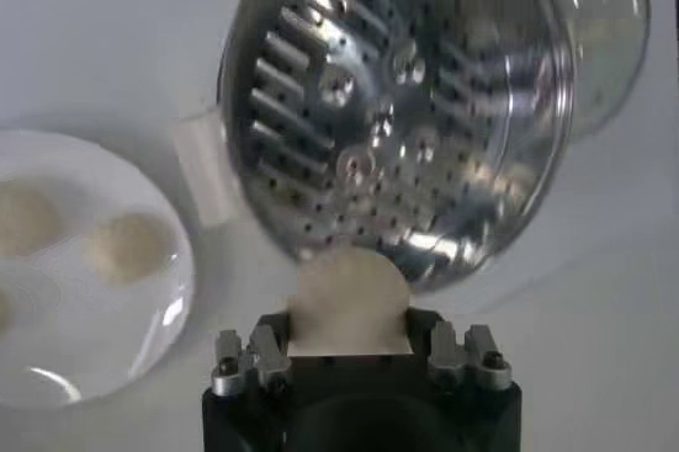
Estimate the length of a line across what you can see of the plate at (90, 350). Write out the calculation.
Physical size ≈ 31.4 cm
Edges: (69, 137), (69, 405)
Apparent size = 405 − 137 = 268 px
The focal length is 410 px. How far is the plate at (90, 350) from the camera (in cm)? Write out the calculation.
Distance from the camera = focal length × physical size ÷ apparent size = 410 × 31.4 ÷ 268 = 48.0 cm
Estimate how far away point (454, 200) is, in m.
0.42
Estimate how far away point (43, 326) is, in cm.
47.3
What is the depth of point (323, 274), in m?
0.23
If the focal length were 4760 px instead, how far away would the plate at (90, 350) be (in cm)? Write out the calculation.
Distance from the camera = focal length × physical size ÷ apparent size = 4760 × 31.4 ÷ 268 = 557.7 cm
